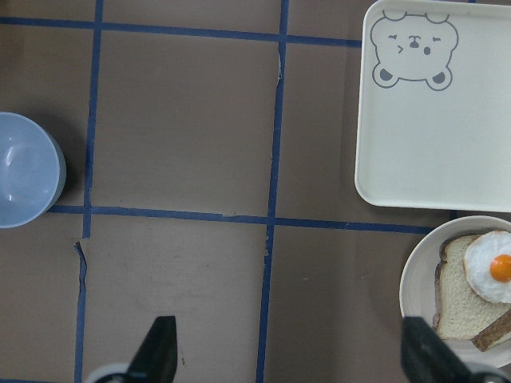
Increasing the gripper's distance from the plate at (417, 277) requires a lateral move to the left.
To line up with the gripper, the bread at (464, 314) must be moved to the left in this image.
